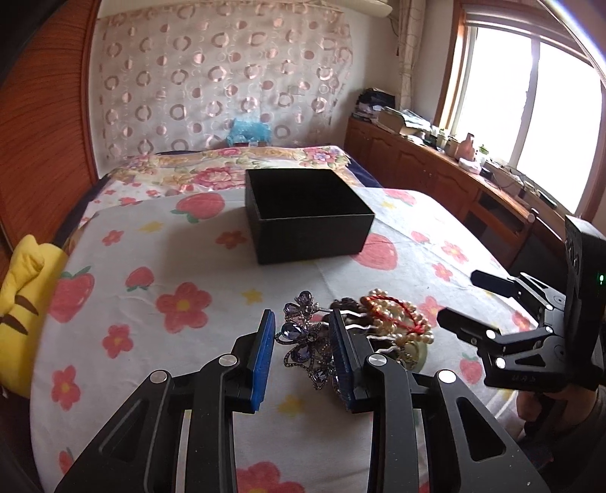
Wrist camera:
Query: Identify the one closer to the camera: point (237,206) or point (274,58). Reply in plain English.
Result: Point (237,206), by the look of it.
Query: distance point (426,342) and point (288,130)
Reply in plain English.
Result: Best guess: 216.7 cm.
Query: From where this photo was taken, how far away is point (322,239)? Reply in plain English.
Result: Looks like 24.5 cm.
Query: Estimate the distance from the camera to point (285,231). Reply in plain English.
Result: Estimated at 22.2 cm.
Query: I'm wondering how far point (309,195) is from point (237,206). Reply in plain English.
Result: The distance is about 10.7 cm.
